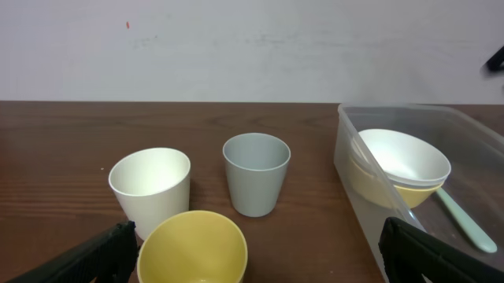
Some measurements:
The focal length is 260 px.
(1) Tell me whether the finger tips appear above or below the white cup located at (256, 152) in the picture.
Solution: Below.
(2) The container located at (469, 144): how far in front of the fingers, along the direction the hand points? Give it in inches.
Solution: 9.0 in.
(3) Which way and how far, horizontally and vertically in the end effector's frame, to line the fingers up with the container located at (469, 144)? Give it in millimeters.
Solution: 285 mm right, 77 mm down.
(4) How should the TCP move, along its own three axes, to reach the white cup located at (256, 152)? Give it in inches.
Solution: 0.1 in right, 3.3 in down, 8.6 in forward.
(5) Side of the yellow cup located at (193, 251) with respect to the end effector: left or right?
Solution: Left.
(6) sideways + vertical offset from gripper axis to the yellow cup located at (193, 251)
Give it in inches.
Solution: 2.1 in left, 4.5 in down.
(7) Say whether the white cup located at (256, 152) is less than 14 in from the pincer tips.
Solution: Yes.
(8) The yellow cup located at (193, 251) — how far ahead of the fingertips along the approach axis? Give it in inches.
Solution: 3.5 in.
